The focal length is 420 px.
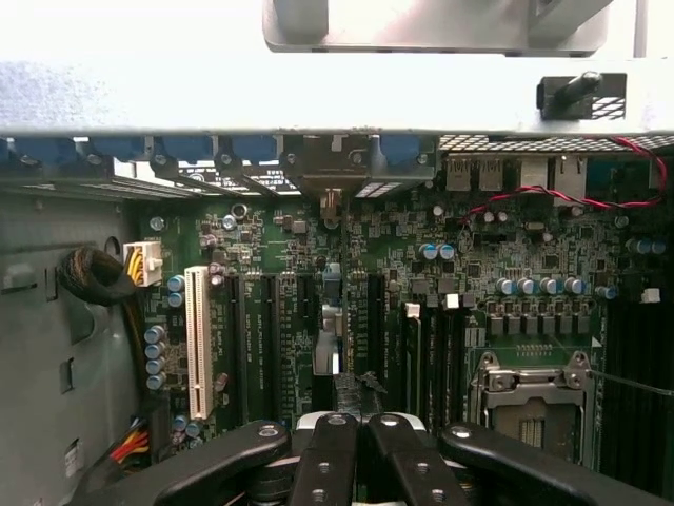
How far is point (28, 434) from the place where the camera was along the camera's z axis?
0.161m

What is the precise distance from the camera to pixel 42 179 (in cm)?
13.1

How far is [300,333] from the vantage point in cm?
24.4

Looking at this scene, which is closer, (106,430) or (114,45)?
(106,430)

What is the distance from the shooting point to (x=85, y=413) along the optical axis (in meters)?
0.198

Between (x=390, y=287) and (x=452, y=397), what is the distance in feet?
0.251

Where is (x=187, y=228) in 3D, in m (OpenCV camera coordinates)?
(-0.085, -0.017, 0.239)

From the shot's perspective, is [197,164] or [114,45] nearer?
[197,164]

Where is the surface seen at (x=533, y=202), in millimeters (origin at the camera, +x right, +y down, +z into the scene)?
(114, -32, 238)

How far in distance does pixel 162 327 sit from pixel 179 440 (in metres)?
0.066

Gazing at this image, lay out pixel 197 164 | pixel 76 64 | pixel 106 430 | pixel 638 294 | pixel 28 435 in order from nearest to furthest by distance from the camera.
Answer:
1. pixel 76 64
2. pixel 197 164
3. pixel 28 435
4. pixel 106 430
5. pixel 638 294

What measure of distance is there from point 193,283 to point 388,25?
18.9cm

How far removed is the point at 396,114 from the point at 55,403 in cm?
18.5

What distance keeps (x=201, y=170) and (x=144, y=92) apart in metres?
0.053

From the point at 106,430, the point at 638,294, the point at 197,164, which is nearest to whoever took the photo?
the point at 197,164

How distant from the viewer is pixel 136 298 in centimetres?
23.4

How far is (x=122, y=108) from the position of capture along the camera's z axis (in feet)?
0.287

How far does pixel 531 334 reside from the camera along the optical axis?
9.69 inches

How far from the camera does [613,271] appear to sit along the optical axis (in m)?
0.244

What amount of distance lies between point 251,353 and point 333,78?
0.623 feet

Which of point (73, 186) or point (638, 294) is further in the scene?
point (638, 294)

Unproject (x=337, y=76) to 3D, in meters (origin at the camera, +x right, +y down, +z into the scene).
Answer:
(0.000, -0.038, 0.087)

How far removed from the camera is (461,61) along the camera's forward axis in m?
0.087
